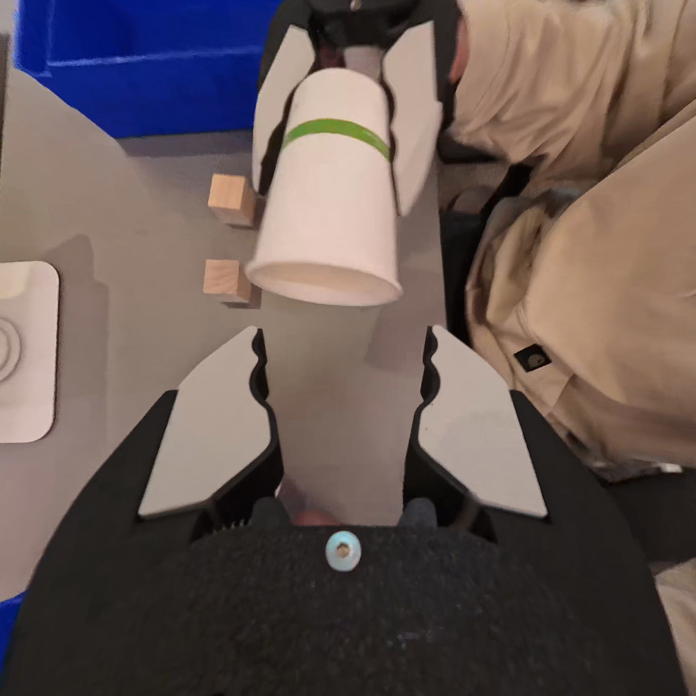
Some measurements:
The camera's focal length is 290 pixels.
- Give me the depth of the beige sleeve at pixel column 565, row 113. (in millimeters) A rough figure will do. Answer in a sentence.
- The beige sleeve at pixel column 565, row 113 sits about 299 mm away.
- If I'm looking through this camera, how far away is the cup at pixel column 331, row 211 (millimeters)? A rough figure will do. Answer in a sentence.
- I'd say 136 mm.
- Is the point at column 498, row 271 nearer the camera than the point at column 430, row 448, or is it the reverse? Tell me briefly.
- the point at column 430, row 448
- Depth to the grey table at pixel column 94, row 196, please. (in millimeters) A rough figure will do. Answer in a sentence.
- I'd say 383 mm.
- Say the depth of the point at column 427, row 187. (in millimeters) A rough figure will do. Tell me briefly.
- Close to 361 mm.
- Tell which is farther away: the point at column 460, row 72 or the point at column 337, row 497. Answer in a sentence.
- I'd go with the point at column 337, row 497.
